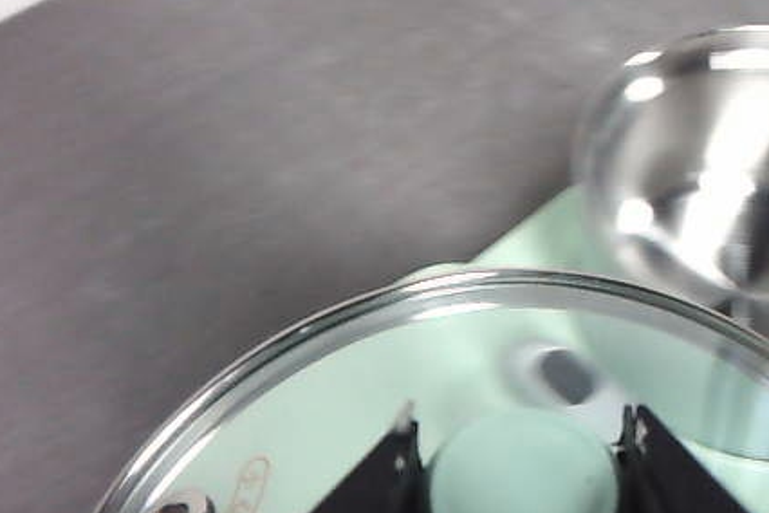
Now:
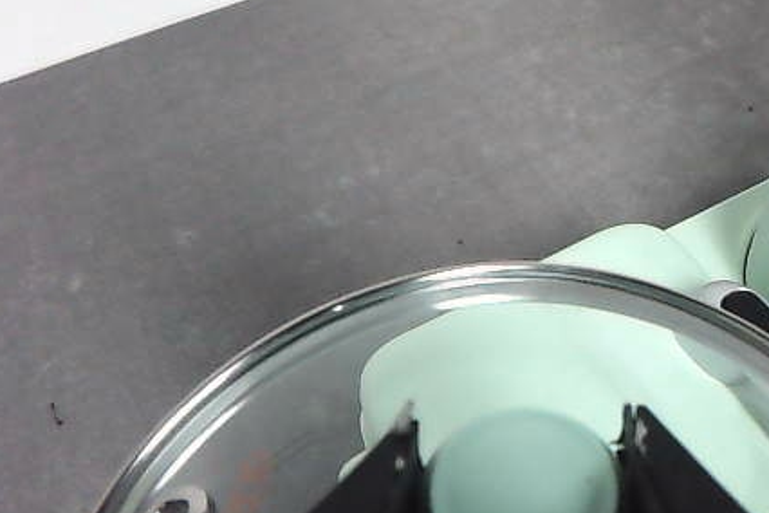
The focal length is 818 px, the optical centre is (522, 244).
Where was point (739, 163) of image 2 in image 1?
[561, 149]
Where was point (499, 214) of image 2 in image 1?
[305, 253]
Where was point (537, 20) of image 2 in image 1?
[320, 14]
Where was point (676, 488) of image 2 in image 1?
on the gripper
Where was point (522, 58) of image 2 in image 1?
[309, 62]
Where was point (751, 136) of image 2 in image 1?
[570, 116]
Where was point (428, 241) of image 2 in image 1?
[226, 301]
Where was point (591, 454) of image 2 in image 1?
moved
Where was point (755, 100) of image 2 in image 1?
[569, 74]
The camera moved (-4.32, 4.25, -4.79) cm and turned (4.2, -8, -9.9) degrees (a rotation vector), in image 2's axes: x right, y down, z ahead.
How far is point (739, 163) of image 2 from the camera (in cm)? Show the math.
Same point in image 1: (561, 149)
Lens distortion: small
Corrected for the turn = (561, 149) rotated by (-4.2, 8, 9.9) degrees = (687, 226)
Parallax in y = 226 − 163 = 63 px
Pixels from centre = 226 − 244 = -18 px
Depth = (focal length × move down − pixels from centre × move ahead) / parallax = (818 × 4.25 − (-18) × (-4.79)) / 63 = (3476.5 − 86.22) / 63 = 3390.28 / 63 = 53.8 cm
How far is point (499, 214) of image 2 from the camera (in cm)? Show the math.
Same point in image 1: (305, 253)
Lens distortion: small
Corrected for the turn = (305, 253) rotated by (-4.2, 8, 9.9) degrees = (419, 285)
Parallax in x = 419 − 499 = -80 px
Pixels from centre = 419 − 522 = -103 px
Depth = (focal length × move right − pixels from centre × move ahead) / parallax = (818 × (-4.32) − (-103) × (-4.79)) / (-80) = (-3533.76 − 493.37) / (-80) = -4027.13 / (-80) = 50.3 cm
